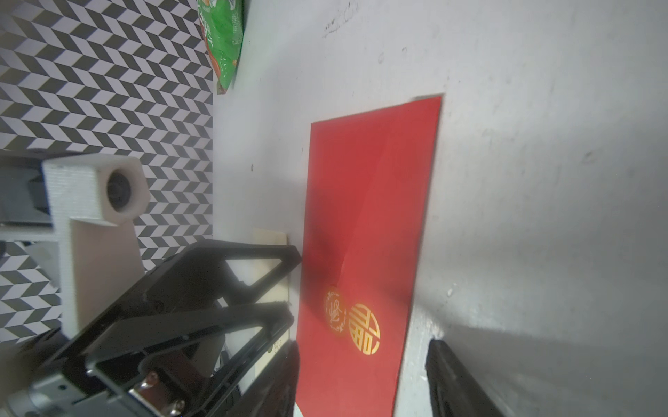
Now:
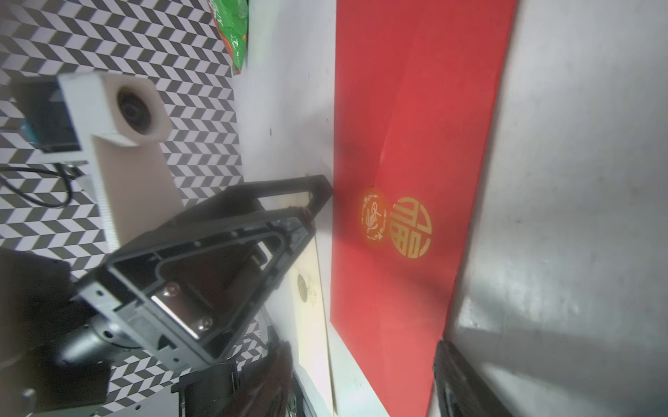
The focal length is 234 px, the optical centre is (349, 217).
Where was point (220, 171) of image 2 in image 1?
[187, 174]
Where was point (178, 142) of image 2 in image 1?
[141, 138]
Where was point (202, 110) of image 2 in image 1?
[175, 108]
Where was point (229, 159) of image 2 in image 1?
[198, 163]
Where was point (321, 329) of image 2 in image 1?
hidden
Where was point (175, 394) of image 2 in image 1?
out of view
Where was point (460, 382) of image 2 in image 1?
on the gripper
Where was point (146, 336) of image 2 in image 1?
out of view
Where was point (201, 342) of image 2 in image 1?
out of view
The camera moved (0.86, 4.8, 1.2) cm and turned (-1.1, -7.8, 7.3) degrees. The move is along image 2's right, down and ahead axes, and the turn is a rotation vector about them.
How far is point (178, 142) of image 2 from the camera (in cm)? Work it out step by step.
Same point in image 1: (141, 138)
Lens distortion: small
Without the rotation = (141, 138) rotated by (1.1, 7.8, -7.3) degrees = (184, 164)
Shift in y = 164 - 142 = 22 px
Pixels from centre = 164 - 217 = -53 px
Depth = (focal length × move down - pixels from centre × move ahead) / shift = (234 × 4.8 - (-53) × 1.2) / 22 = (1123.2 - (-63.6)) / 22 = 1186.8 / 22 = 53.9 cm
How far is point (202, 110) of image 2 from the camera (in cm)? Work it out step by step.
Same point in image 1: (175, 108)
Lens distortion: small, but non-square pixels can throw off triangulation
Depth ≈ 54.4 cm
